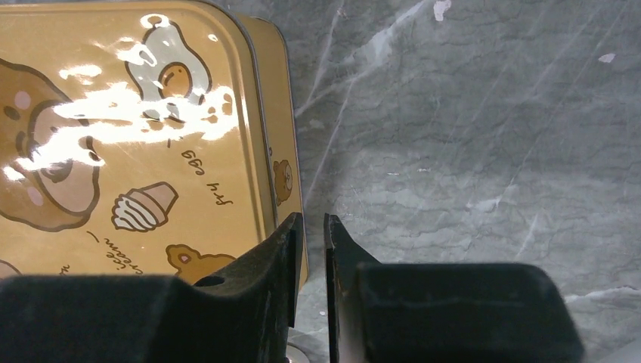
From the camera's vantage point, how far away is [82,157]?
15.5 centimetres

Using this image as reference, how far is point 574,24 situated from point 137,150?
204 mm

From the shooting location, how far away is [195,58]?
12.3 cm

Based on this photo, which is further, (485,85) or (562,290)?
(562,290)

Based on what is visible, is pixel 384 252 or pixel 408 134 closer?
pixel 408 134

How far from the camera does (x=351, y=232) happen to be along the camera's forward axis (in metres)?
0.210

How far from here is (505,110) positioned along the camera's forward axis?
16.4cm

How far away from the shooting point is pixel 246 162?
13.7cm

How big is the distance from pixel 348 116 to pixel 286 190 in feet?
0.180

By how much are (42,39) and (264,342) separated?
150 mm

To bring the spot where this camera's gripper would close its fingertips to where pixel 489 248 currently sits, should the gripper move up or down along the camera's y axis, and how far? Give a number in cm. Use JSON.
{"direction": "down", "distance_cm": 2.1}

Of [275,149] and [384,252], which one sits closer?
[275,149]

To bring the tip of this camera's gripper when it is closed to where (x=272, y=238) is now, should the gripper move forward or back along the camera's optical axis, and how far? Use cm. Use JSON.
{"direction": "back", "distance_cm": 3.9}

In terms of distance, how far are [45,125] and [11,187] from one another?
5.0 centimetres

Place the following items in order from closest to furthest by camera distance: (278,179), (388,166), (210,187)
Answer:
(210,187)
(278,179)
(388,166)

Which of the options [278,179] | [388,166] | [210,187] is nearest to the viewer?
[210,187]

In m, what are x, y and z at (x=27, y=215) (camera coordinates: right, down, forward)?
(-0.163, 0.019, 0.176)

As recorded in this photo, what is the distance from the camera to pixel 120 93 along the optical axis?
0.443 ft

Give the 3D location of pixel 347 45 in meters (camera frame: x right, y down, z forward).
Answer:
(0.011, -0.072, 0.176)

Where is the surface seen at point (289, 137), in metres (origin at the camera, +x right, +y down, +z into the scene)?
(-0.021, -0.024, 0.183)

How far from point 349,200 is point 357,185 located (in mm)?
11

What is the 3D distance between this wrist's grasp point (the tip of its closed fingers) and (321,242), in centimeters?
7.3

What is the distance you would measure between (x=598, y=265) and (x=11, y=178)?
12.26 inches

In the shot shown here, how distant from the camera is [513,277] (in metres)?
0.033

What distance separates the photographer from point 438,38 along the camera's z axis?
162 mm

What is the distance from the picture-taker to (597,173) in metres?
0.161

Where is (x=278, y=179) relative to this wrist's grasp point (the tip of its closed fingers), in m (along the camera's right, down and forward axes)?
(-0.018, -0.019, 0.016)
